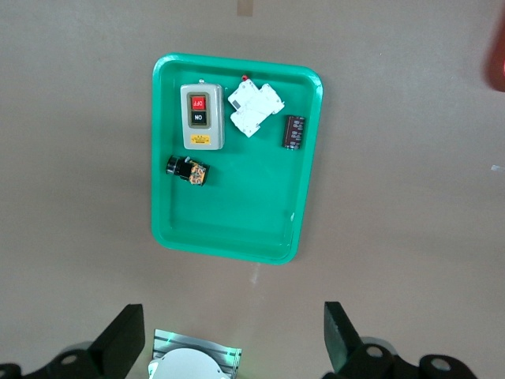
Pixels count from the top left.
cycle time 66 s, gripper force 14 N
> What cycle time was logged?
The logged cycle time was 66 s.
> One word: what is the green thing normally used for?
Holding
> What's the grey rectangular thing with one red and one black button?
It's a push-button switch box.
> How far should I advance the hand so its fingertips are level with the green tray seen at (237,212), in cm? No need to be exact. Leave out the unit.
39
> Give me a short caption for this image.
A few small electrical parts sit in a shallow container on a plain surface, seen from above a gripper.
